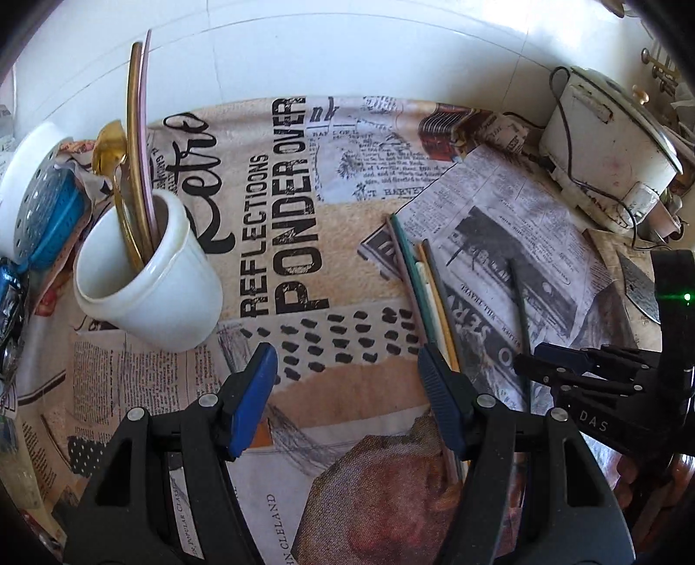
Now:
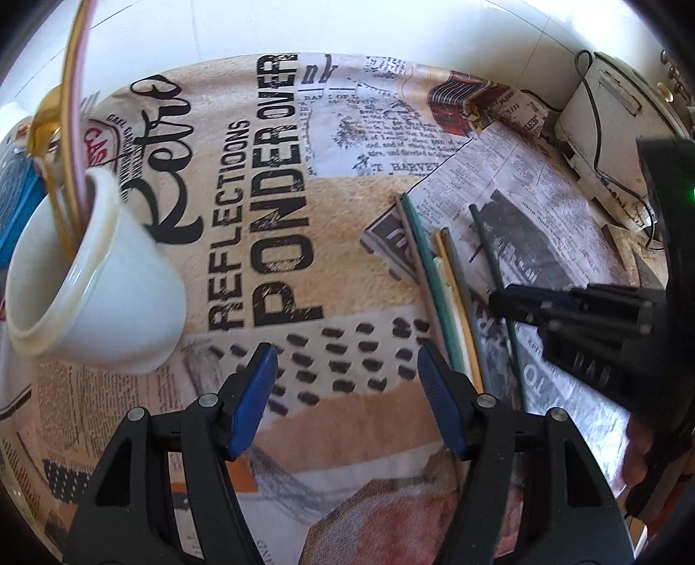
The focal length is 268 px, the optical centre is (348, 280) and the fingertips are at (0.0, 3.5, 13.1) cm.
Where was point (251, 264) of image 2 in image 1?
[274, 268]
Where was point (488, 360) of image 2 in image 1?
[463, 341]
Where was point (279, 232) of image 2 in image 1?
[295, 245]
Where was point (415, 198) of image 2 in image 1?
[402, 217]
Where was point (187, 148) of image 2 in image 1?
[217, 177]
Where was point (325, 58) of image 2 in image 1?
[328, 100]
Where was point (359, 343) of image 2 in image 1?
[356, 326]
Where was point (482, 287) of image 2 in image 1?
[457, 284]
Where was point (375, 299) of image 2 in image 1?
[368, 294]
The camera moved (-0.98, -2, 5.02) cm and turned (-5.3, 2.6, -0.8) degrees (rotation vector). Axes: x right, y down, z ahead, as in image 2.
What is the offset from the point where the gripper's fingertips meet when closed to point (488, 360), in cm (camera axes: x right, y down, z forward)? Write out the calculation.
Match in image 1: (463, 341)
Lens distortion: too large to triangulate
Depth ≈ 15.1 cm
Right of the camera ≈ 9.1 cm
Down from the camera ≈ 5.2 cm
From the fingertips = (right, down, depth) − fingertips = (9.1, 5.2, 15.1) − (0.0, 3.5, 13.1) = (9.1, 1.7, 2.0) cm
Between the fingers? no
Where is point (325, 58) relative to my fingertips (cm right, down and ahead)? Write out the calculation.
Match in image 1: (328, 100)
Lens distortion: too large to triangulate
Depth ≈ 20.2 cm
Right of the camera ≈ -2.3 cm
Down from the camera ≈ -22.5 cm
From the fingertips = (right, down, depth) − fingertips = (-2.3, -22.5, 20.2) − (0.0, 3.5, 13.1) = (-2.3, -26.0, 7.1) cm
Between the fingers? no
